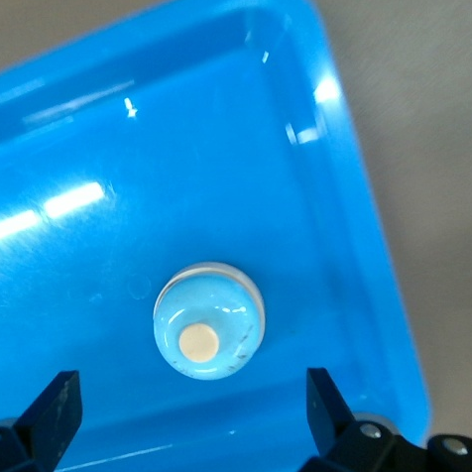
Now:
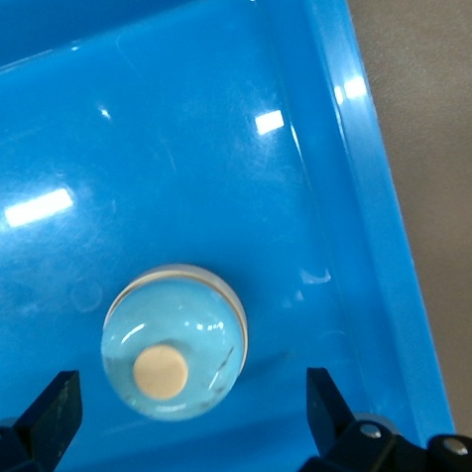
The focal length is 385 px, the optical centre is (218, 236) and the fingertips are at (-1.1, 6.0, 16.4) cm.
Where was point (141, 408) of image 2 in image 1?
[184, 369]
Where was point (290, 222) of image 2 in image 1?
[292, 220]
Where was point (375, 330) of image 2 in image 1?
[362, 310]
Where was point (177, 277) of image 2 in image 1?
[208, 272]
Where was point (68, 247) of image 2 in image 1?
[124, 249]
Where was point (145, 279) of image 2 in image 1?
[184, 274]
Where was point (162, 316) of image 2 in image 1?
[198, 302]
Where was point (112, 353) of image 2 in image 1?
[162, 330]
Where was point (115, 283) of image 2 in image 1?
[161, 277]
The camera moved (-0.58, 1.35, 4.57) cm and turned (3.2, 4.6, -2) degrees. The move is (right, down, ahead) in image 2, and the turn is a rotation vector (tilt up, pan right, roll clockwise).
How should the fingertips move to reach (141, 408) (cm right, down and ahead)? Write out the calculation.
Match in image 1: (184, 369)
Lens distortion: small, but the shift is too small to rely on once the turn is undone
Estimated depth ~ 14.5 cm
Right of the camera = (x - centre x) * depth / focal length = (141 - 218) * 14.5 / 385 = -2.9 cm
Down from the camera = (y - centre y) * depth / focal length = (408 - 236) * 14.5 / 385 = 6.5 cm
From the fingertips = (right, down, depth) - fingertips = (-2.9, 6.5, 14.5) - (-1.1, 6.0, 16.4) = (-1.8, 0.5, -1.9) cm
Is that point where the fingertips would close? yes
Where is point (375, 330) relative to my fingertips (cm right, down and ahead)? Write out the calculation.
Match in image 1: (362, 310)
Lens distortion: small
Corrected for the turn = (362, 310) rotated by (-3.2, -4.6, 2) degrees = (326, 335)
Parallax in x = 326 - 375 = -49 px
Pixels from centre = 326 - 218 = 108 px
Depth = (focal length * move right - pixels from centre * move ahead) / parallax = (385 * (-0.58) - 108 * 4.57) / (-49) = (-223.3 - 493.56) / (-49) = -716.86 / (-49) = 14.6 cm
Right of the camera = (x - centre x) * depth / focal length = (375 - 218) * 14.6 / 385 = 6.0 cm
Down from the camera = (y - centre y) * depth / focal length = (330 - 236) * 14.6 / 385 = 3.6 cm
From the fingertips = (right, down, depth) - fingertips = (6.0, 3.6, 14.6) - (-1.1, 6.0, 16.4) = (7.1, -2.4, -1.8) cm
Is that point where the fingertips would close? no
